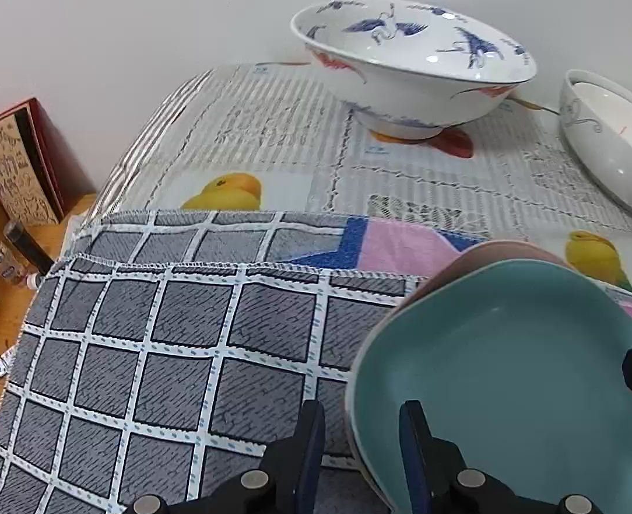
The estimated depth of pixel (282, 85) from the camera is 32 centimetres.
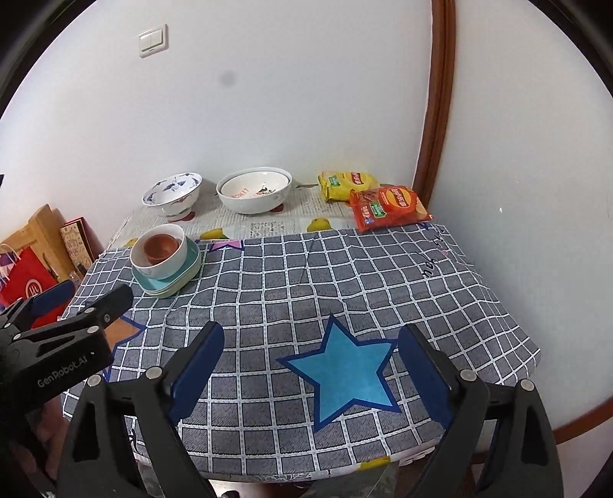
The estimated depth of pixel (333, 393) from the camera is 28 centimetres.
